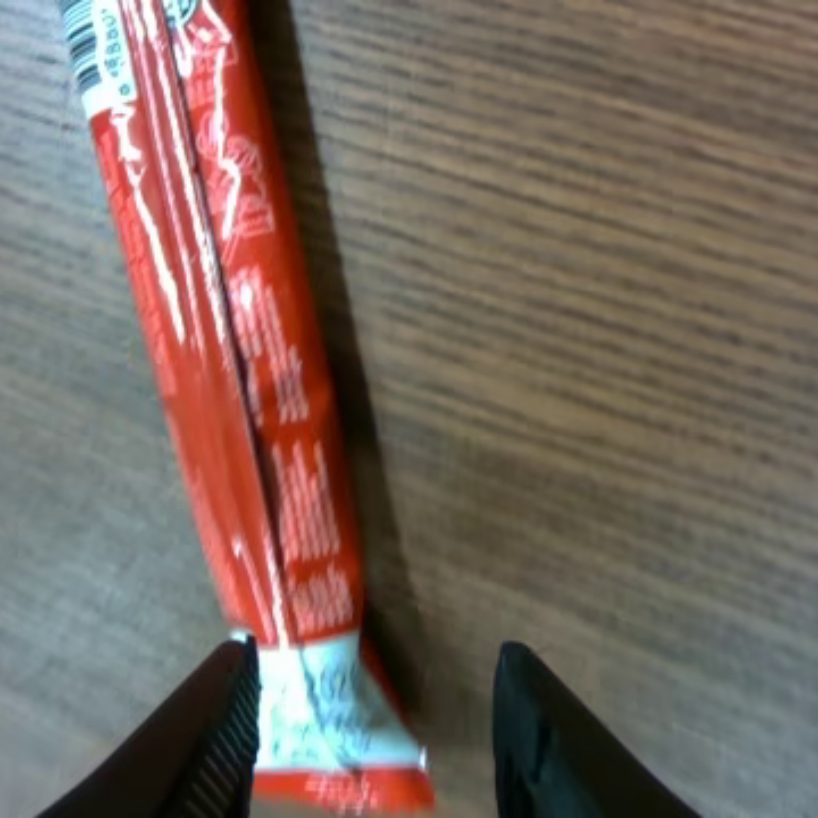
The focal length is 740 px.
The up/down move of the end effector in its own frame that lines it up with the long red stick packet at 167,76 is 7.1 cm up.
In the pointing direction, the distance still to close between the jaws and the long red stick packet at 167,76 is 3.9 cm.
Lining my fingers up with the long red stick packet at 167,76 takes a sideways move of 2.9 cm left.
